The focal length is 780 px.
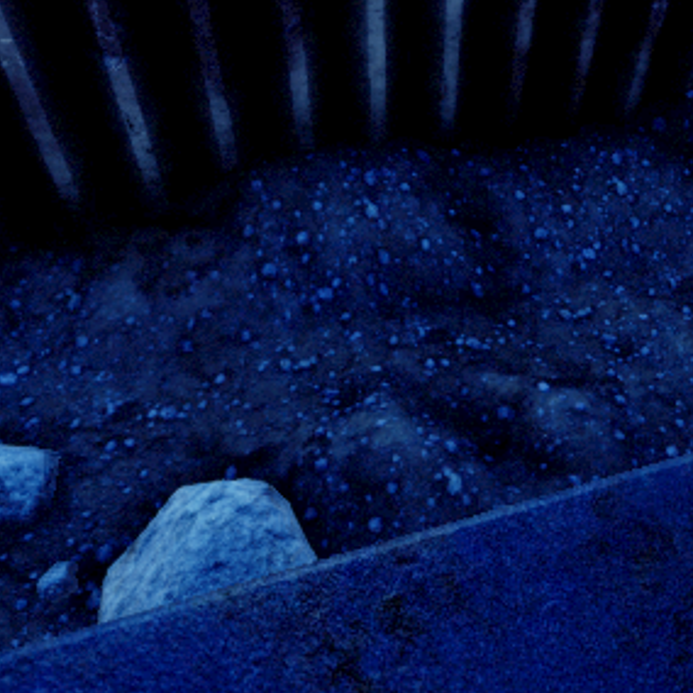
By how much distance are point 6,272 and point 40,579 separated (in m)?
2.08

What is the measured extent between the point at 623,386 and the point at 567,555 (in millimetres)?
4293

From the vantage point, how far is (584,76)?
17.7ft

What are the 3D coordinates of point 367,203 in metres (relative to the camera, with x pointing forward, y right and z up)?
(5.32, 0.19, 0.97)

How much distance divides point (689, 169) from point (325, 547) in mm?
3914

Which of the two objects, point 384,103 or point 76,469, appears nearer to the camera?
point 76,469

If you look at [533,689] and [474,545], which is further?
[474,545]

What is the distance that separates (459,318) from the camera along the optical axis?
5271mm

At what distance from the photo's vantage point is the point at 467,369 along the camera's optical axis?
5.01 meters

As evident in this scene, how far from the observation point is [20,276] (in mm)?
5545

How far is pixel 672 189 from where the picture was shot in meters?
5.59

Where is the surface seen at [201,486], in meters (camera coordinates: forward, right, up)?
(4.03, -0.65, -0.67)

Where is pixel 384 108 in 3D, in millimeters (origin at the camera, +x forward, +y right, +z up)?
(5315, 297, 1619)

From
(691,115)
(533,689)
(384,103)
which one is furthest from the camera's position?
(691,115)

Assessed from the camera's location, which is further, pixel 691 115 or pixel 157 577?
pixel 691 115

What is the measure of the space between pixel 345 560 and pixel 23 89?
458 centimetres

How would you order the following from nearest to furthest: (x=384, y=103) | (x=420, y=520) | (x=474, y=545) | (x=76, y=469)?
(x=474, y=545)
(x=420, y=520)
(x=76, y=469)
(x=384, y=103)

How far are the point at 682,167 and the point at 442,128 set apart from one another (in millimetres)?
1912

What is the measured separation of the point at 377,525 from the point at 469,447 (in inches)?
28.3

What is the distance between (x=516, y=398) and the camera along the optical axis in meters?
4.80

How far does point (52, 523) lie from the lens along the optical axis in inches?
185

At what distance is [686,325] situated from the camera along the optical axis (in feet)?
16.9

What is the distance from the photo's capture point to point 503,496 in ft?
14.5
